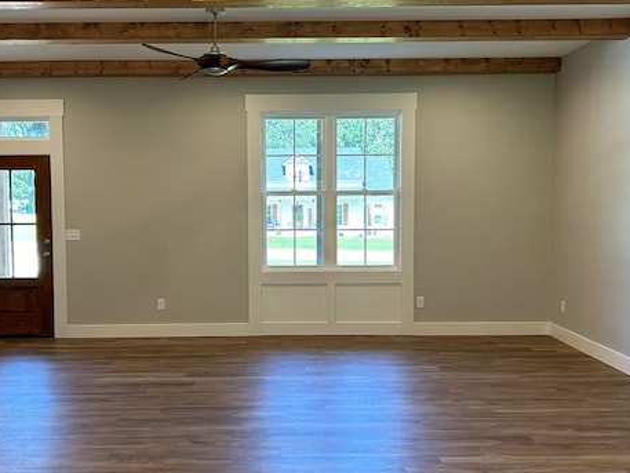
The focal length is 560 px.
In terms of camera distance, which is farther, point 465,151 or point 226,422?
point 465,151

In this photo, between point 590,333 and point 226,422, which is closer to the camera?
point 226,422

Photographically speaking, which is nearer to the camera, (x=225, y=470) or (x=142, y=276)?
(x=225, y=470)

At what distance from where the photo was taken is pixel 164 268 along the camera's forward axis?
615 cm

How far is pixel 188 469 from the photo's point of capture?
298 cm

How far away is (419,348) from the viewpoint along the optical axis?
576cm

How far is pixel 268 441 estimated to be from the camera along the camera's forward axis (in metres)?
3.37

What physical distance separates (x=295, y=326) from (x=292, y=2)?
139 inches

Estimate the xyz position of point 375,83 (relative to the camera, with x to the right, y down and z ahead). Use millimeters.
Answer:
(658, -1675, 6238)

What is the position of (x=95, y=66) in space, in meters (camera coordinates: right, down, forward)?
(-2.32, -1.79, 5.85)

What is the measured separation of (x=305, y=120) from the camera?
20.9 feet

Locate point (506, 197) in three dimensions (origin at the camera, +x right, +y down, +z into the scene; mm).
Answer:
(2104, -424, 6358)

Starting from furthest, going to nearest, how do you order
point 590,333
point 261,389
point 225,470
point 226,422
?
point 590,333 > point 261,389 > point 226,422 > point 225,470

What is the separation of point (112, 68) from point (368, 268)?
138 inches

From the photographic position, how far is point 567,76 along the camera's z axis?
6.05 meters

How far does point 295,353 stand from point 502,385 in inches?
75.7

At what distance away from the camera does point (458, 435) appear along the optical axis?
3520 mm

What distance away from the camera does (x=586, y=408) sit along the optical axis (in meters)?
4.03

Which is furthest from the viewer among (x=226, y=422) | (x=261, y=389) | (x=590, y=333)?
(x=590, y=333)

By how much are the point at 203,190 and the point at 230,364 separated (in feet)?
6.74

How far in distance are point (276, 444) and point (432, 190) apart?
149 inches

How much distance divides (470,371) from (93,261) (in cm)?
406

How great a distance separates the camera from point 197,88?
6108 millimetres
